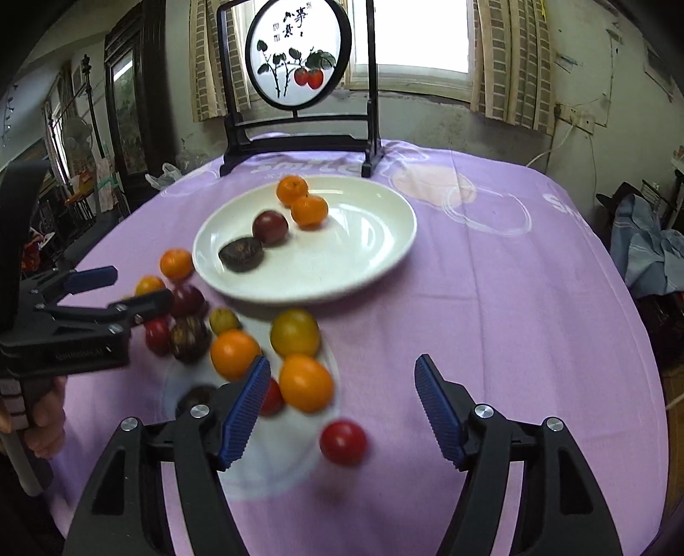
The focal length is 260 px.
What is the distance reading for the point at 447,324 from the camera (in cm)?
21.5

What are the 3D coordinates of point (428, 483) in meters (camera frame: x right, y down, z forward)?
(0.053, 0.119, 0.126)

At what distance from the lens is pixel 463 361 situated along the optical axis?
18.7 cm

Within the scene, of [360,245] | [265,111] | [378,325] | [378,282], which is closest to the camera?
[378,325]

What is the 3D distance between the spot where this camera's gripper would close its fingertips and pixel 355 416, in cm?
6.0

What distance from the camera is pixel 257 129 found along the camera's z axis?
1.102 m

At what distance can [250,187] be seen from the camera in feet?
1.415

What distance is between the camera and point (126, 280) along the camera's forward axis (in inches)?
10.97

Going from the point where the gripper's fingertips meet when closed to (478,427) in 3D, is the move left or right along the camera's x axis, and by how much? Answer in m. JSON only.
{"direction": "right", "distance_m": 0.041}

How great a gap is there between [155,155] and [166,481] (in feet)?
5.602

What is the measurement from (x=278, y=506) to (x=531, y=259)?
35.2 cm

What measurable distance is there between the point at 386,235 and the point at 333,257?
6.9cm

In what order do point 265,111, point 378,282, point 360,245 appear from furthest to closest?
point 265,111
point 360,245
point 378,282

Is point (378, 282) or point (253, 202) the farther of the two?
point (253, 202)

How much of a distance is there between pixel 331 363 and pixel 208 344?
0.364ft

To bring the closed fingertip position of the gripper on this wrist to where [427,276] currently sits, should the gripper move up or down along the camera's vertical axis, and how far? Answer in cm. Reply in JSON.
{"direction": "up", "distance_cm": 5.2}

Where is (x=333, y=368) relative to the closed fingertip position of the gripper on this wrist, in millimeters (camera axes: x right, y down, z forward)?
(-9, 22, 63)

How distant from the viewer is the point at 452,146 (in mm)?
924

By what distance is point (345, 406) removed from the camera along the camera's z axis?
170 millimetres

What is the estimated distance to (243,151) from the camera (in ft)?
1.816

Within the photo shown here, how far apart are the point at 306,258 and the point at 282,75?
45.0 centimetres

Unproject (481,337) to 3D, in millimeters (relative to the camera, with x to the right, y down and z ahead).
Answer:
(118, 39, 202)

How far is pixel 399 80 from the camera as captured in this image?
2.614 feet

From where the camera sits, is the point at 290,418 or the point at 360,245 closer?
the point at 290,418

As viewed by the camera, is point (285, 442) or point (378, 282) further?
point (378, 282)

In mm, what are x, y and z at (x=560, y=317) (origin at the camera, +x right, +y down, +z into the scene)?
(222, 27, 202)

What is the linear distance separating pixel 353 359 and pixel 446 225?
227 mm
